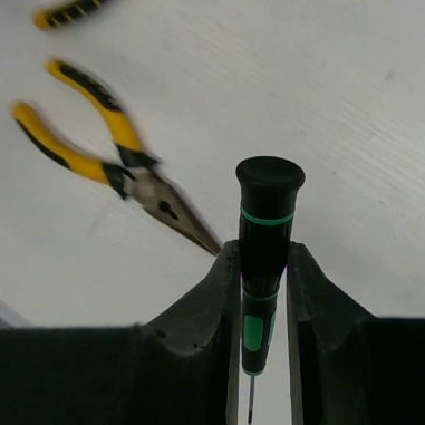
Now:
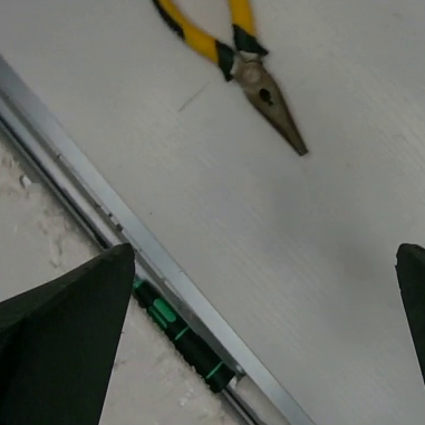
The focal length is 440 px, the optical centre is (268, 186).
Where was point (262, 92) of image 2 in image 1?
[162, 204]
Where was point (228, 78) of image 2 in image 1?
[123, 196]
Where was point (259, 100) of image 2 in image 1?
[161, 214]
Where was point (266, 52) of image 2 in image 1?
[156, 162]
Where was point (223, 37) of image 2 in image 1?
[109, 156]
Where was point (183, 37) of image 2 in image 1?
[69, 167]
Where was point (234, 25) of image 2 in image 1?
[117, 144]
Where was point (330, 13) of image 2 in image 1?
[210, 108]
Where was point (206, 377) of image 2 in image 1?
out of view
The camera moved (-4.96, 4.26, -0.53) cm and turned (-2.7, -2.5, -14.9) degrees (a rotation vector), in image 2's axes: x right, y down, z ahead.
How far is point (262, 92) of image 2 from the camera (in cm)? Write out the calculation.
Match in image 1: (162, 204)
Lens distortion: small
Corrected for the turn = (162, 204) rotated by (2.7, 2.5, 14.9) degrees = (183, 158)
Parallax in x = 183 - 262 = -79 px
Pixels from centre = 183 - 268 = -85 px
Depth = (focal length * move right - pixels from centre * move ahead) / parallax = (440 * (-4.96) - (-85) * (-0.53)) / (-79) = (-2182.4 - 45.05) / (-79) = -2227.45 / (-79) = 28.2 cm
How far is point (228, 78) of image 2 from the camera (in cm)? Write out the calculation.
Match in image 1: (123, 196)
Lens distortion: small
Corrected for the turn = (123, 196) rotated by (2.7, 2.5, 14.9) degrees = (148, 141)
Parallax in x = 148 - 228 = -80 px
Pixels from centre = 148 - 268 = -120 px
Depth = (focal length * move right - pixels from centre * move ahead) / parallax = (440 * (-4.96) - (-120) * (-0.53)) / (-80) = (-2182.4 - 63.6) / (-80) = -2246 / (-80) = 28.1 cm
